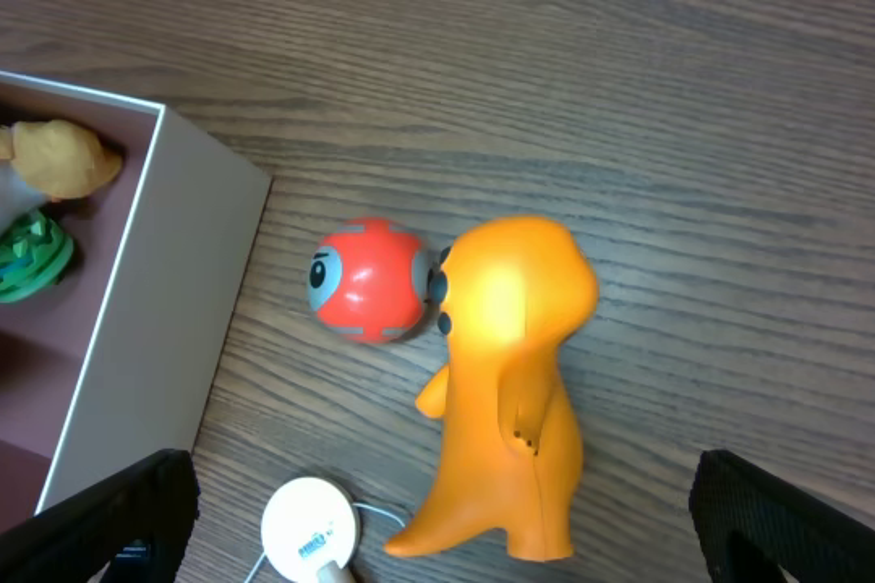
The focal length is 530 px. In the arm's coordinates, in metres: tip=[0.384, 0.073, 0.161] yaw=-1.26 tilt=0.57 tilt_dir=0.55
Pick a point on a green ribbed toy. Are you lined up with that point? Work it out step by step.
Green ribbed toy: pixel (21, 264)
Where the gripper would land: (479, 414)
Gap right in the picture ~ -0.243 m
Gap up in the picture ~ 0.067 m
Picture right, in the arm's axes = (cos(yaw), sin(yaw)) = (cos(-1.26), sin(-1.26)) = (0.306, -0.952)
Picture up, in the arm's axes = (-sin(yaw), cos(yaw)) = (0.952, 0.306)
Move = gap right * picture right + gap up * picture up = -0.243 * (0.306, -0.952) + 0.067 * (0.952, 0.306) = (-0.011, 0.252) m
Goal = tip + move = (0.384, 0.073) + (-0.011, 0.252) = (0.373, 0.325) m
Distance to move = sqrt((-0.011)**2 + 0.252**2) = 0.252 m
Lined up (within 0.02 m)? 0.252 >= 0.02, so no
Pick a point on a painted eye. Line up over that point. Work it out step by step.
Painted eye: pixel (328, 266)
Where the gripper would land: (479, 414)
Gap right in the picture ~ -0.066 m
Gap up in the picture ~ 0.060 m
Picture right, in the arm's axes = (cos(yaw), sin(yaw)) = (cos(-1.26), sin(-1.26)) = (0.306, -0.952)
Picture up, in the arm's axes = (-sin(yaw), cos(yaw)) = (0.952, 0.306)
Move = gap right * picture right + gap up * picture up = -0.066 * (0.306, -0.952) + 0.060 * (0.952, 0.306) = (0.037, 0.081) m
Goal = tip + move = (0.384, 0.073) + (0.037, 0.081) = (0.421, 0.154) m
Distance to move = sqrt(0.037**2 + 0.081**2) = 0.089 m
Lined up before the move (within 0.02 m)? 0.089 >= 0.02, so no
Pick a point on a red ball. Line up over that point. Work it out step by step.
Red ball: pixel (370, 264)
Where the gripper would land: (479, 414)
Gap right in the picture ~ -0.047 m
Gap up in the picture ~ 0.060 m
Picture right, in the arm's axes = (cos(yaw), sin(yaw)) = (cos(-1.26), sin(-1.26)) = (0.306, -0.952)
Picture up, in the arm's axes = (-sin(yaw), cos(yaw)) = (0.952, 0.306)
Move = gap right * picture right + gap up * picture up = -0.047 * (0.306, -0.952) + 0.060 * (0.952, 0.306) = (0.043, 0.063) m
Goal = tip + move = (0.384, 0.073) + (0.043, 0.063) = (0.427, 0.136) m
Distance to move = sqrt(0.043**2 + 0.063**2) = 0.076 m
Lined up before the move (within 0.02 m)? 0.076 >= 0.02, so no
